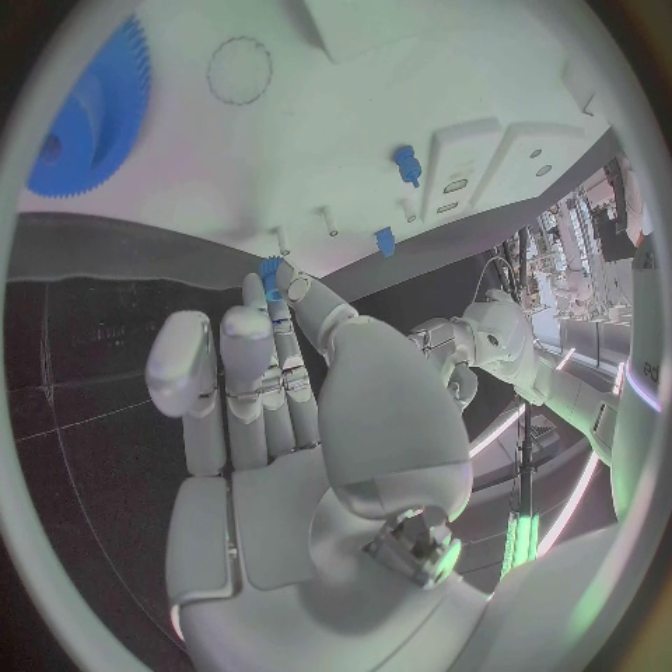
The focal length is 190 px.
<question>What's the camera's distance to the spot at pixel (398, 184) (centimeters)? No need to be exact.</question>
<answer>~13 centimeters.</answer>
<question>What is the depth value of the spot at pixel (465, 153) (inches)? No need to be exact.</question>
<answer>~3 inches.</answer>
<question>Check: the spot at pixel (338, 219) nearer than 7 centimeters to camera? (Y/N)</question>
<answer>N.</answer>
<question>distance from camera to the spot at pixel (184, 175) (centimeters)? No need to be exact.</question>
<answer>~6 centimeters.</answer>
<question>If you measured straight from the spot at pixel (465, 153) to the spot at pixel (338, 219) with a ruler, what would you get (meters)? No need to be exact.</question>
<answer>~0.11 meters.</answer>
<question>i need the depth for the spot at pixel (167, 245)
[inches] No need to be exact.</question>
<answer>~4 inches.</answer>
